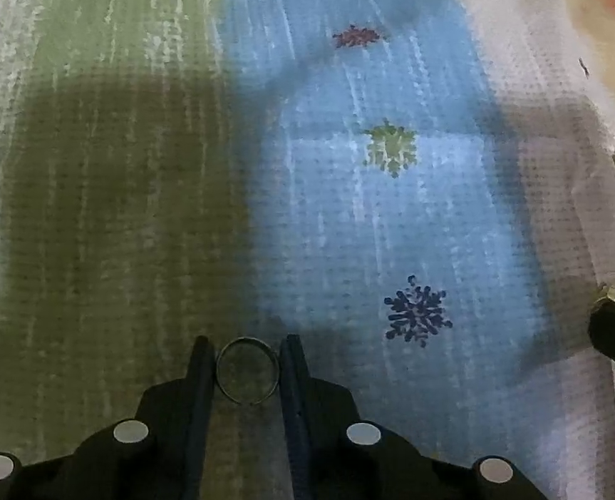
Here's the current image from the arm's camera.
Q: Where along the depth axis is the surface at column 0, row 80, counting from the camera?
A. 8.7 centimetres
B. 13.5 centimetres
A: B. 13.5 centimetres
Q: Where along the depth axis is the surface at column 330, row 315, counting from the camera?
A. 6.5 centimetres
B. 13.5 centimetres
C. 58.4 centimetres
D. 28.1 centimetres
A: B. 13.5 centimetres
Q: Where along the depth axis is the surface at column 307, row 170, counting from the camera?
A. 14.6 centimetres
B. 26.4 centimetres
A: A. 14.6 centimetres
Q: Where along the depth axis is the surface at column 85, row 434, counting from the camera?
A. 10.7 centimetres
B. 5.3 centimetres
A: A. 10.7 centimetres
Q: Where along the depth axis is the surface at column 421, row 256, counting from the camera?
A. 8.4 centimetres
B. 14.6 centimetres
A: B. 14.6 centimetres
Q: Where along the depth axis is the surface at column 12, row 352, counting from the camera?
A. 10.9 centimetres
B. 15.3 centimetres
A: A. 10.9 centimetres
